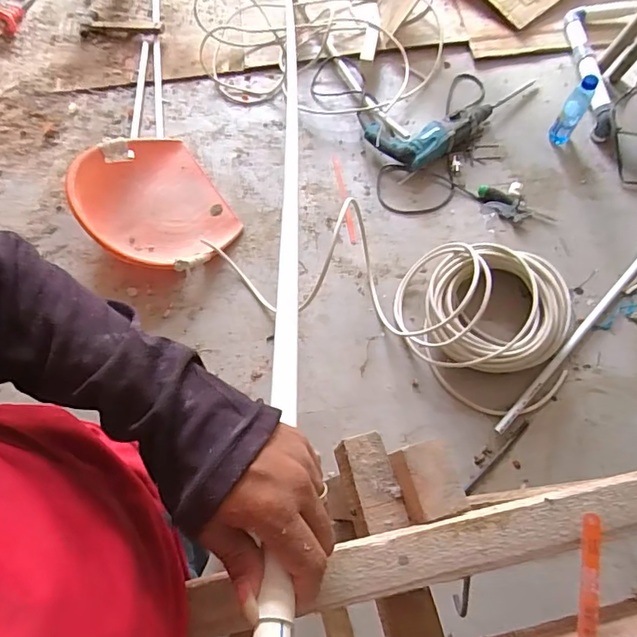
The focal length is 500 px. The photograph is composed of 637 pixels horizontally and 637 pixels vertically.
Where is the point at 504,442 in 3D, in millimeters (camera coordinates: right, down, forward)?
(454, 303, 1214)

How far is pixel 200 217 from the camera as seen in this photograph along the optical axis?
1461 mm

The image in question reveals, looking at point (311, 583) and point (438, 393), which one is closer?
point (311, 583)

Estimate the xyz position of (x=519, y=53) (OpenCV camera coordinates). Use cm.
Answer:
(69.1, -90.8, 171.1)

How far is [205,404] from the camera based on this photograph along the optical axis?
0.996 feet

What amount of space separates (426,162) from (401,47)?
0.444 metres

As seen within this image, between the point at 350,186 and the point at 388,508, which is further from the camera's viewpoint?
the point at 350,186

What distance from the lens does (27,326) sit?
294mm

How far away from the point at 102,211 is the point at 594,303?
1.406m

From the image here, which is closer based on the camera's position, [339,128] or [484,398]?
[484,398]

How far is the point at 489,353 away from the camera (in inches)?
46.35

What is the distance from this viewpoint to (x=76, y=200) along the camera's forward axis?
1.411 m

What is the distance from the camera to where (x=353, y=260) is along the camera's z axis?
4.617 ft

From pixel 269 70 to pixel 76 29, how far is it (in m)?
0.778

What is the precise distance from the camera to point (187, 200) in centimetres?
147.5

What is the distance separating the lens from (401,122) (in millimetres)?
1583

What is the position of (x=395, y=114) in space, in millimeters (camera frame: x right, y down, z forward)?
(242, -643, 1570)

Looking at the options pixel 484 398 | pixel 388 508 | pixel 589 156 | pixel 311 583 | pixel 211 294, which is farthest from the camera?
pixel 589 156

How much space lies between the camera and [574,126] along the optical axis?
1524mm

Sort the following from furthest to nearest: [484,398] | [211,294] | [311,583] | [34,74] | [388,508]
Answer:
[34,74]
[211,294]
[484,398]
[388,508]
[311,583]

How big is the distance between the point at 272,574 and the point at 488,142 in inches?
61.40

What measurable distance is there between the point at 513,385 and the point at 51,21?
2034 mm

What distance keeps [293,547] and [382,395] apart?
1019mm
